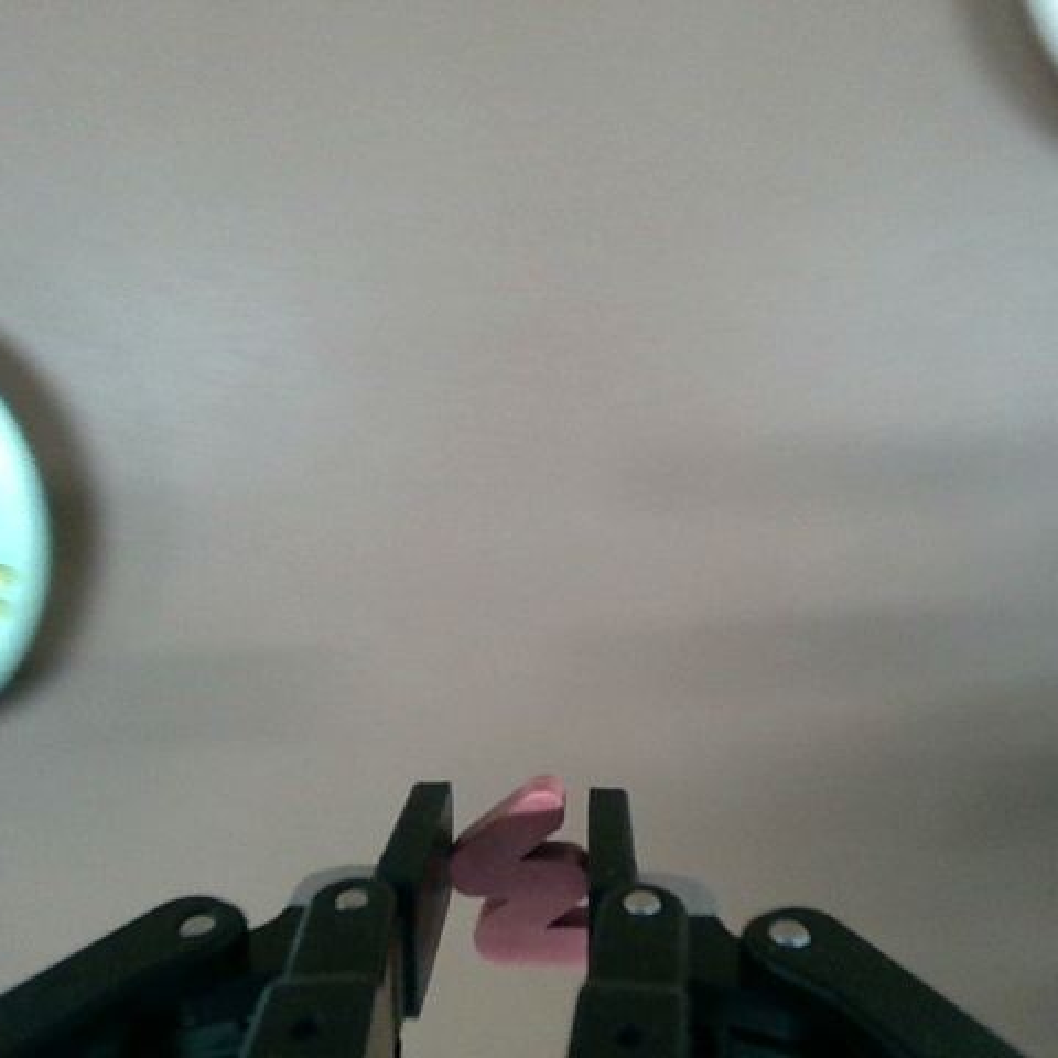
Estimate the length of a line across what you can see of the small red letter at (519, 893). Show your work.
Actual size ~ 3.3 cm
Edges: (519, 787), (519, 964)
Size in pixels = 964 - 787 = 177 px
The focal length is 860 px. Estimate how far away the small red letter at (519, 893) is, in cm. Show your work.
Depth = focal length * actual size / size in pixels = 860 * 3.3 / 177 = 16.0 cm
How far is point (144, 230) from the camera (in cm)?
34.2
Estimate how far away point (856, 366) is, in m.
0.360
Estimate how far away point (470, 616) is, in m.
0.371
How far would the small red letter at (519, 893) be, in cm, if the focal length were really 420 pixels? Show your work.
Depth = focal length * actual size / size in pixels = 420 * 3.3 / 177 = 7.8 cm
